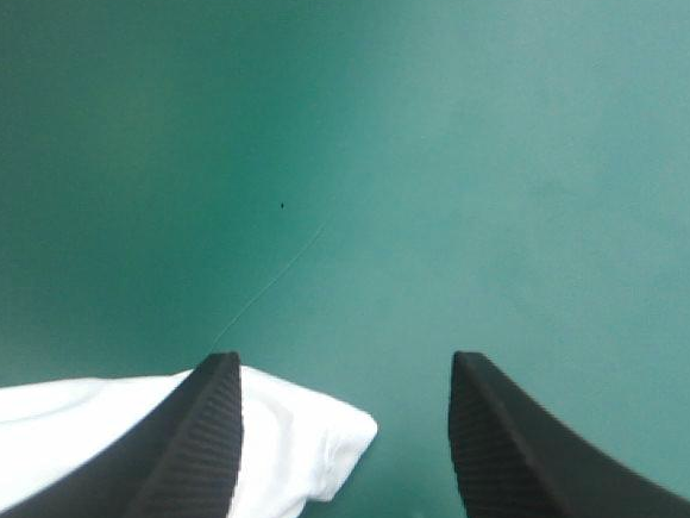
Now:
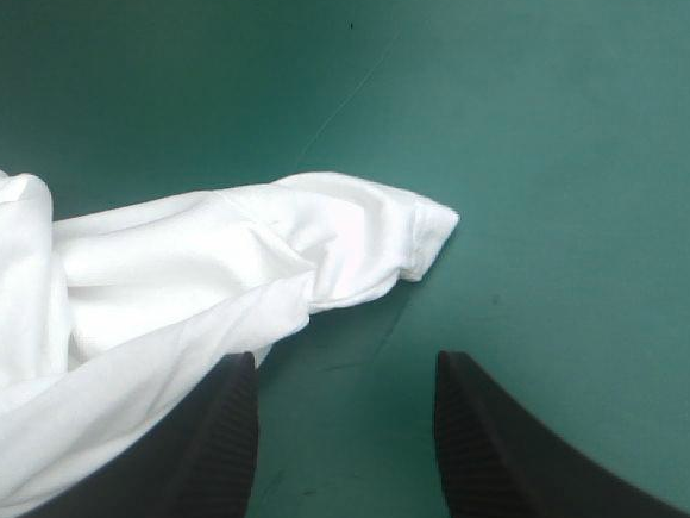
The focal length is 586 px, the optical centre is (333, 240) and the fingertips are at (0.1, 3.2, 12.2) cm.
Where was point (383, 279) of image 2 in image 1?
[288, 509]
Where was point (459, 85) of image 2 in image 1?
[386, 277]
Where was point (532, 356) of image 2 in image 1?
out of view
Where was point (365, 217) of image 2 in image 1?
[277, 429]
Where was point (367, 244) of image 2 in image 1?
[275, 463]
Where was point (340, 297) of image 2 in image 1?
out of view
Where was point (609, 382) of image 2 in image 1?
out of view
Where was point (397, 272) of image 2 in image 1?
[304, 500]
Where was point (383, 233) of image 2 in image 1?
[291, 454]
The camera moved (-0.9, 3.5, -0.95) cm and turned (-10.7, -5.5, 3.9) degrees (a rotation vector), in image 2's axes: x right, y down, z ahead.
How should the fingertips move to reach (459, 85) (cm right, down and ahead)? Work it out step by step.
Match in image 1: (386, 277)
Lens distortion: small
Without the rotation = (386, 277) rotated by (10.7, 5.5, -3.9) degrees = (443, 161)
Shift in y = 161 − 85 = 76 px
Pixels from centre = 161 − 240 = -79 px
Depth = (focal length × move down − pixels from centre × move ahead) ÷ shift = (586 × 3.5 − (-79) × (-0.95)) ÷ 76 = (2051 − 75.05) ÷ 76 = 1975.95 ÷ 76 = 26.0 cm
Right of the camera = (x − centre x) × depth ÷ focal length = (459 − 333) × 26.0 ÷ 586 = 5.6 cm
Down from the camera = (y − centre y) × depth ÷ focal length = (85 − 240) × 26.0 ÷ 586 = -6.9 cm
Offset = (right, down, depth) − fingertips = (5.6, -6.9, 26.0) − (0.1, 3.2, 12.2) = (5.5, -10.1, 13.8) cm
Between the fingers? no
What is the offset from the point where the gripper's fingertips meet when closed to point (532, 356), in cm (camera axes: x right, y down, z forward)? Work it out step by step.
Match in image 1: out of view, so can't triangulate
Depth by eye ≈ 22.9 cm
Right of the camera = (x − centre x) × depth ÷ focal length = (532 − 333) × 22.9 ÷ 586 = 7.8 cm
Down from the camera = (y − centre y) × depth ÷ focal length = (356 − 240) × 22.9 ÷ 586 = 4.5 cm
Offset = (right, down, depth) − fingertips = (7.8, 4.5, 22.9) − (0.1, 3.2, 12.2) = (7.7, 1.3, 10.7) cm
Between the fingers? no
